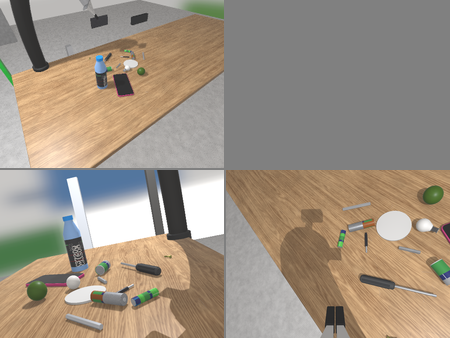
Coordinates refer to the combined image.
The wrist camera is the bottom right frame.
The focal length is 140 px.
How far is the plug located at <366, 241> from me, looking through this camera?
[a] 299.8 cm
[b] 150.7 cm
[c] 75.7 cm
[d] 38.1 cm
d
Depth order question: does the screwdriver located at <387, 284> come after the point at <334, 186> going away from the camera?
[a] Yes
[b] No
b
Which is the more faraway one, the battery located at <341, 239> or the point at <237, 258>?
[a] the battery located at <341, 239>
[b] the point at <237, 258>
b
Tell me which of the point at <317, 263> and the bulb located at <426, 226> is more distant from the lens.
[a] the bulb located at <426, 226>
[b] the point at <317, 263>
b
What's farther from the viewpoint: the coaster located at <393, 225> or the point at <300, 205>?
[a] the point at <300, 205>
[b] the coaster located at <393, 225>
a
Quick one: the point at <417, 238> nearer the lens than the point at <260, 289>?
[a] Yes
[b] No
a
What's the distance between the plug located at <366, 241> and the screwdriver located at <387, 284>?
[a] 7.5 cm
[b] 12.3 cm
b
